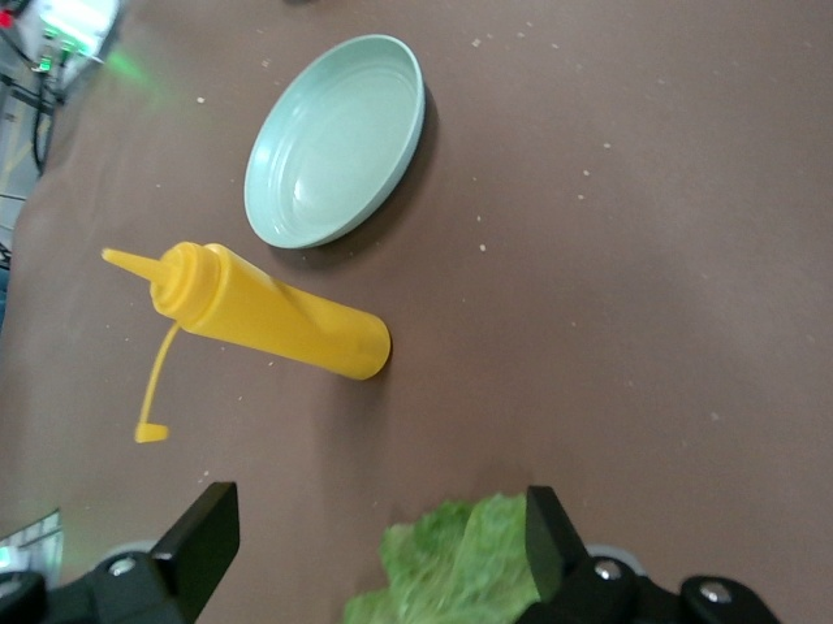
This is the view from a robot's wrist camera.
<question>Using screen coordinates where y increases downward, is the dy needed to move a cursor from the yellow squeeze bottle seen at column 215, row 295 to the crinkled green lettuce leaf negative or positive?</question>
<answer>positive</answer>
<question>If the two objects switched spots, which would shift right in the camera's view, the crinkled green lettuce leaf or the yellow squeeze bottle seen at column 215, row 295?</question>
<answer>the yellow squeeze bottle</answer>
<question>Which side edge of the image is the yellow squeeze bottle seen at column 215, row 295 not nearer to than the crinkled green lettuce leaf, right or left?</question>
<answer>right</answer>
